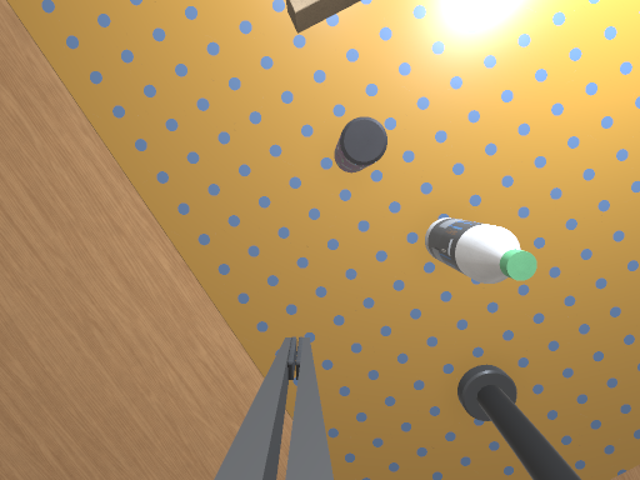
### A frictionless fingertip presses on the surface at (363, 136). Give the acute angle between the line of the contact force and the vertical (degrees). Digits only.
0

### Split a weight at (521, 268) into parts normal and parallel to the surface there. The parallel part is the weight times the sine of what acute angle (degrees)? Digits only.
0

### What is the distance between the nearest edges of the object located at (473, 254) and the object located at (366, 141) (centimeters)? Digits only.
14

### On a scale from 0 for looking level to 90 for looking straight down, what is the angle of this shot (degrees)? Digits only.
82

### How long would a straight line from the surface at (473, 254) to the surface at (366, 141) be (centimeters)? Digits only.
17

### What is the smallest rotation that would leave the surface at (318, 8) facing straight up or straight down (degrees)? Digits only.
89

